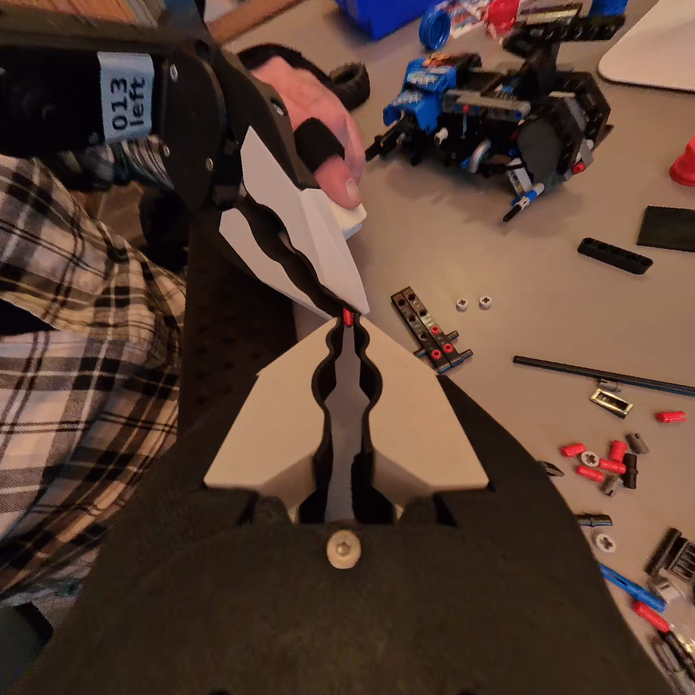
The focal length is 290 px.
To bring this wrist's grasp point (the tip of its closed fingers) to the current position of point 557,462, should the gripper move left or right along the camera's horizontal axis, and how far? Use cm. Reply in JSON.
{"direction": "right", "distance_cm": 11.2}

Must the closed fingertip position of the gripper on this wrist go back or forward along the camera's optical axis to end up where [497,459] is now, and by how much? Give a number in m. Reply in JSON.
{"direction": "back", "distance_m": 0.083}

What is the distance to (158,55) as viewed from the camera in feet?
0.479

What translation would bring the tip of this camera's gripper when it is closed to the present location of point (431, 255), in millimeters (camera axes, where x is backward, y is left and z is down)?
(-83, -67, -59)

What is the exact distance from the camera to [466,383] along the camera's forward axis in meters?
0.187

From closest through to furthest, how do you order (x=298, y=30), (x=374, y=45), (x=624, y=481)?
(x=624, y=481) → (x=374, y=45) → (x=298, y=30)

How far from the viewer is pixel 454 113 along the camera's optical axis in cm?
23.2

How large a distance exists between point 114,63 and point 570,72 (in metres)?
0.253

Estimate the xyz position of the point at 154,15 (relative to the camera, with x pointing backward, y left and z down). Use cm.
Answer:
(-325.7, 216.1, -370.6)

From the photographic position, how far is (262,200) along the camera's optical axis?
150 mm

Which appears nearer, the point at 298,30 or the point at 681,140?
the point at 681,140

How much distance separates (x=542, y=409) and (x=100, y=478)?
31.9 centimetres

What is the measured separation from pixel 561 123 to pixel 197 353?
297 mm

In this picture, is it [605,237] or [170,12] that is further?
[170,12]

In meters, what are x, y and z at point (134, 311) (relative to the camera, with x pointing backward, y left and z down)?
(-0.247, 0.181, -0.031)

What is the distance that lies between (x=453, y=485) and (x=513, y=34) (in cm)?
46.2

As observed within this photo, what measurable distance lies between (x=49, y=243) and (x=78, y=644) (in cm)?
29.9

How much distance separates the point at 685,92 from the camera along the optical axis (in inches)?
9.00

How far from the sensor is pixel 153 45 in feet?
0.472

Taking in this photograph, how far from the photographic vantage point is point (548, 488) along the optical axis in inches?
2.48

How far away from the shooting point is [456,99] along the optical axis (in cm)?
21.7

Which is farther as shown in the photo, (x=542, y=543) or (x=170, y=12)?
(x=170, y=12)

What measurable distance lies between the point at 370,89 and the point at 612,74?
244 millimetres

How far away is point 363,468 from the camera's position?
183 millimetres

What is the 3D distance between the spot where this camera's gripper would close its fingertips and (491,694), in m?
0.131

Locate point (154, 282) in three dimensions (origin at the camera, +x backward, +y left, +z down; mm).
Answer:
(-312, 207, -70)

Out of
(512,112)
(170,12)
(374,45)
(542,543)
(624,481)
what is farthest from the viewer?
(170,12)
